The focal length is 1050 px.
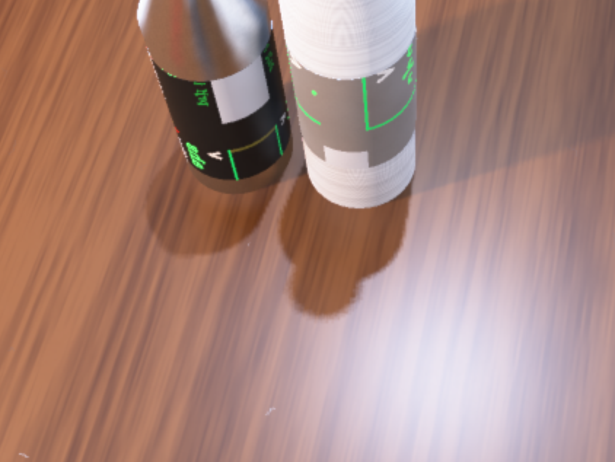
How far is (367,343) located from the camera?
0.532m

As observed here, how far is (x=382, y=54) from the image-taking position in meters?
0.461

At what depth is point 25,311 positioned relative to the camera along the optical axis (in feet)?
1.831

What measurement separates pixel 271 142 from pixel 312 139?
1.31 inches

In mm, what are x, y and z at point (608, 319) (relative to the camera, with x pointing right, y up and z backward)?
(149, -44, -527)

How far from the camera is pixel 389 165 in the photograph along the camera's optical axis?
54.1 cm

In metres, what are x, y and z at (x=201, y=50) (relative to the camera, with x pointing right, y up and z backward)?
(-0.048, 0.082, -0.474)

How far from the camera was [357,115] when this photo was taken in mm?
494

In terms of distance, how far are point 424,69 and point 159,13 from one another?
0.194 metres

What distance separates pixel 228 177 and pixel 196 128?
0.044m

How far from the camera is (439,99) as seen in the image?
600 mm

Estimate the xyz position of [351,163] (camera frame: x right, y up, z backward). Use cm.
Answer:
(2.2, 3.4, -53.1)

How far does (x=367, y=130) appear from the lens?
506 mm

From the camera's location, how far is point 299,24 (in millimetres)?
452

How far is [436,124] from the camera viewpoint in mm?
592
